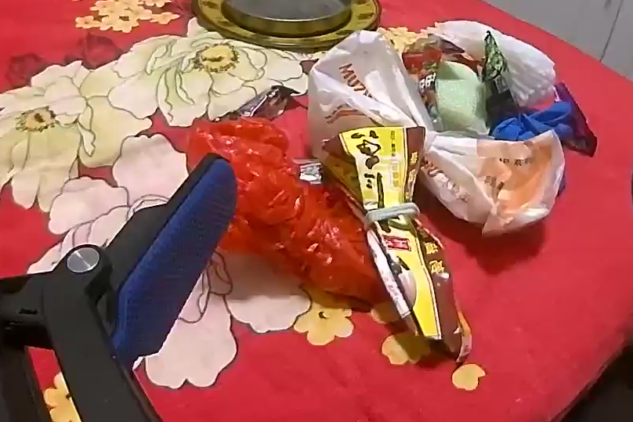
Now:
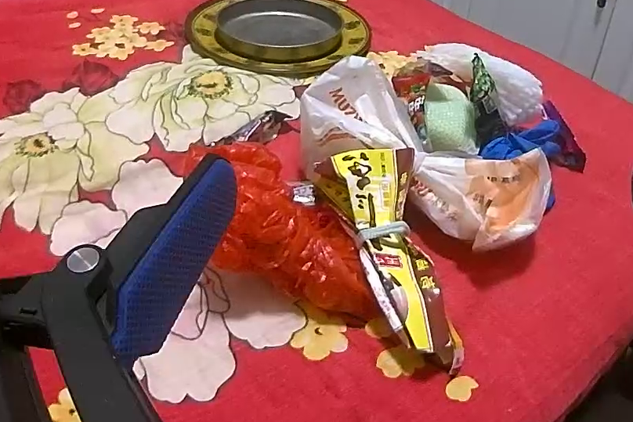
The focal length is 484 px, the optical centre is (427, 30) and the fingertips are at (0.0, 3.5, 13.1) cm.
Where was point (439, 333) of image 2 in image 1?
[448, 320]
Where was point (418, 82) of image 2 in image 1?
[429, 59]
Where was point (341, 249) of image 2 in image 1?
[349, 230]
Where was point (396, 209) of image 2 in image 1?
[406, 190]
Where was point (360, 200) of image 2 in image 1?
[369, 179]
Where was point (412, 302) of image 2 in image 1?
[420, 287]
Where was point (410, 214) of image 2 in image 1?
[419, 196]
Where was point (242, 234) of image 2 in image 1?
[247, 214]
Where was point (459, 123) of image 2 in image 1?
[470, 102]
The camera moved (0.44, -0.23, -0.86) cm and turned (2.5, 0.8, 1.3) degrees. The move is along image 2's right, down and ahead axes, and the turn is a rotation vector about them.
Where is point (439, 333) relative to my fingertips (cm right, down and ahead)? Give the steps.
In image 1: (448, 320)
Lens distortion: too large to triangulate
Depth ≈ 19.2 cm
Right of the camera ≈ 0.6 cm
Down from the camera ≈ 14.0 cm
Offset = (right, down, depth) − fingertips = (0.6, 14.0, 19.2) − (0.0, 3.5, 13.1) = (0.6, 10.5, 6.1) cm
Between the fingers? no
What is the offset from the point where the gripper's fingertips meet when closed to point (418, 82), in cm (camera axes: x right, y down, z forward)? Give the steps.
In image 1: (429, 59)
Lens distortion: small
Without the rotation = (429, 59) rotated by (-2.5, -0.8, -1.3) degrees = (423, 80)
Parallax in x = 423 − 418 = 5 px, too small to triangulate
Depth ≈ 35.2 cm
Right of the camera = (x − centre x) × depth ÷ focal length = (418 − 427) × 35.2 ÷ 484 = -0.7 cm
Down from the camera = (y − centre y) × depth ÷ focal length = (82 − 30) × 35.2 ÷ 484 = 3.8 cm
Offset = (right, down, depth) − fingertips = (-0.7, 3.8, 35.2) − (0.0, 3.5, 13.1) = (-0.7, 0.3, 22.1) cm
Between the fingers? no
